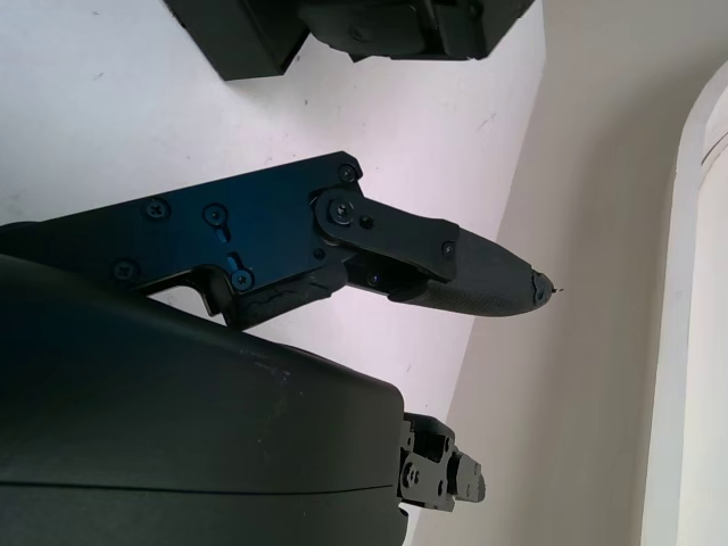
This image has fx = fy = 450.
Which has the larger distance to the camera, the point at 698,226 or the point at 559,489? the point at 698,226
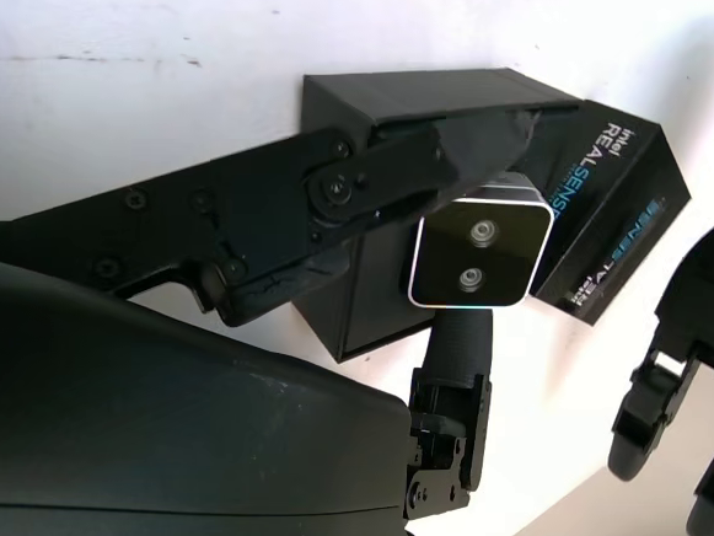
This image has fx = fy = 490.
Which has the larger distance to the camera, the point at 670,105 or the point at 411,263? the point at 670,105
